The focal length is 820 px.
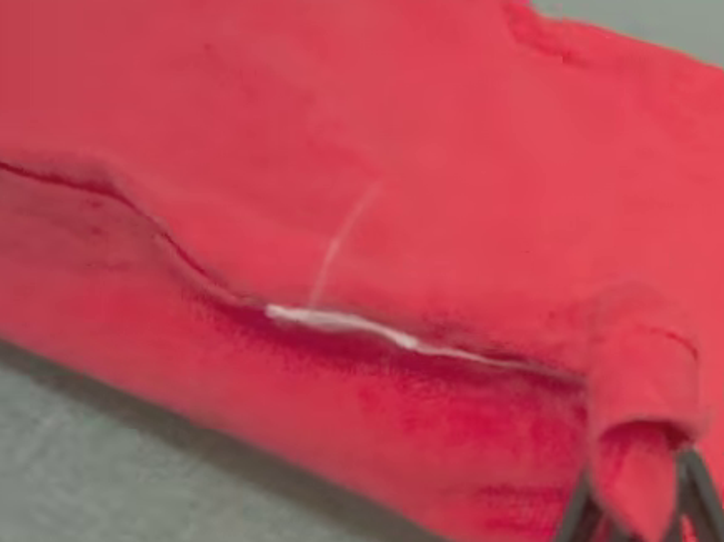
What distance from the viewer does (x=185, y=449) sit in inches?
7.70

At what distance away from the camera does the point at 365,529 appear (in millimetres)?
173

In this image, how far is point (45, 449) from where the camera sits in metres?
0.202

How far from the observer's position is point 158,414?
20.3cm

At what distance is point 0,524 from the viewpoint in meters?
0.192
